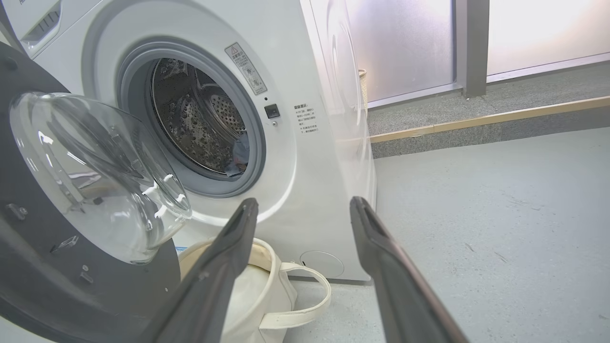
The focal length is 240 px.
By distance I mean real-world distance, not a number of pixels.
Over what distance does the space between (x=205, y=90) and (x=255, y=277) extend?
58.8 centimetres

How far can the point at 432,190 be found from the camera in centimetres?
76.5

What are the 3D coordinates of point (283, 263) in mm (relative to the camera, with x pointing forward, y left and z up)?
(494, 42, -199)

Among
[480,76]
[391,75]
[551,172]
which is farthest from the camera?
[391,75]

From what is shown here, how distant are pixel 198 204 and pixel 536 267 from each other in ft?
2.578

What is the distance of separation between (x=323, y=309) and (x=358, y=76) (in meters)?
0.563

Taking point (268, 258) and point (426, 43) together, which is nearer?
point (268, 258)

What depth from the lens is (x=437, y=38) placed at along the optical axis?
0.991m

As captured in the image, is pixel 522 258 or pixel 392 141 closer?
pixel 522 258

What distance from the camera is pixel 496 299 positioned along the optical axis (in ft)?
1.522

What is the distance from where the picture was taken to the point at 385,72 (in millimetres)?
1109

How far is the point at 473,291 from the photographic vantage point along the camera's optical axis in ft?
1.614

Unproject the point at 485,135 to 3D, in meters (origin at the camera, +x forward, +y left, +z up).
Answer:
(0.863, -0.681, 0.128)

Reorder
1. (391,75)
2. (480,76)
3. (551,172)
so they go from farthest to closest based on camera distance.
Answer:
(391,75) → (480,76) → (551,172)

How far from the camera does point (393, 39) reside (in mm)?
1027

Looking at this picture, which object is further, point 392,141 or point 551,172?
point 392,141

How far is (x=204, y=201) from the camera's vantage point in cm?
57.5

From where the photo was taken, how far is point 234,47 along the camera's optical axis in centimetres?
34.7

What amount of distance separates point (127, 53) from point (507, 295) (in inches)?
34.00

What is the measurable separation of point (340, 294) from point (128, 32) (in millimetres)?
687

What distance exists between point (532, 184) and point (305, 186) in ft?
2.312

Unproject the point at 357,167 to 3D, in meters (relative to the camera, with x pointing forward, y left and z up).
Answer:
(0.536, -0.123, 0.003)

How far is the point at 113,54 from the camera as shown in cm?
40.5
